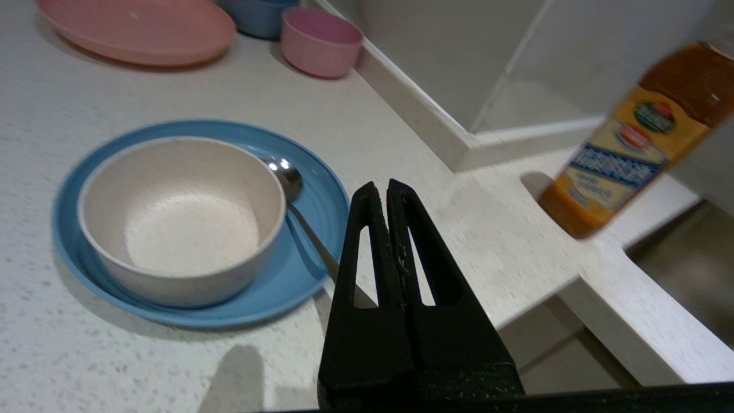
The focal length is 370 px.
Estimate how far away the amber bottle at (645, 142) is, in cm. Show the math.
True span ≈ 7.4 cm
Endpoints: (616, 107), (669, 170)
Span in pixels = sqrt((669 - 616)^2 + (170 - 107)^2) = 82 px
Depth = focal length * true span / span in pixels = 370 * 7.4 / 82 = 33.4 cm
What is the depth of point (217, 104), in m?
0.402
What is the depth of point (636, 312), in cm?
37.0
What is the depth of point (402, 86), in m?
0.476
